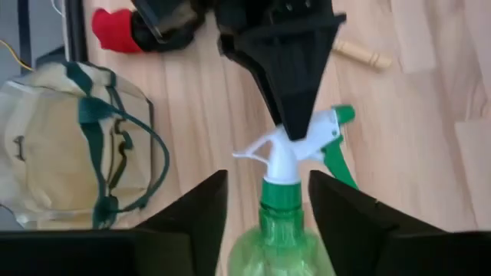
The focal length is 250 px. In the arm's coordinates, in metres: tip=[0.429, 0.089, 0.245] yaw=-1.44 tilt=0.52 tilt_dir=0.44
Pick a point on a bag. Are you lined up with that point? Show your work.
Bag: at (79, 89)
Spot straight below the gripper: (278, 181)
Gap right in the picture ~ -0.195 m
Gap up in the picture ~ 0.088 m
Picture right, in the arm's axes = (cos(yaw), sin(yaw)) = (cos(-1.44), sin(-1.44)) = (0.130, -0.991)
Picture up, in the arm's axes = (-sin(yaw), cos(yaw)) = (0.991, 0.130)
Move = gap right * picture right + gap up * picture up = -0.195 * (0.130, -0.991) + 0.088 * (0.991, 0.130) = (0.062, 0.205) m
New position = tip + move = (0.429, 0.089) + (0.062, 0.205) = (0.491, 0.294) m
Length of the move = sqrt(0.062**2 + 0.205**2) = 0.214 m
Lined up (within 0.02 m)? 0.214 >= 0.02, so no
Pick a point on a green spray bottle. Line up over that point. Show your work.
Green spray bottle: at (278, 249)
Spot straight below the gripper: (278, 181)
Gap right in the picture ~ 0.000 m
Gap up in the picture ~ -0.045 m
Picture right, in the arm's axes = (cos(yaw), sin(yaw)) = (cos(-1.44), sin(-1.44)) = (0.130, -0.991)
Picture up, in the arm's axes = (-sin(yaw), cos(yaw)) = (0.991, 0.130)
Move = gap right * picture right + gap up * picture up = 0.000 * (0.130, -0.991) + (-0.045) * (0.991, 0.130) = (-0.045, -0.006) m
New position = tip + move = (0.429, 0.089) + (-0.045, -0.006) = (0.384, 0.083) m
Length of the move = sqrt((-0.045)**2 + (-0.006)**2) = 0.045 m
Lined up already (within 0.02 m)? 0.045 >= 0.02, so no
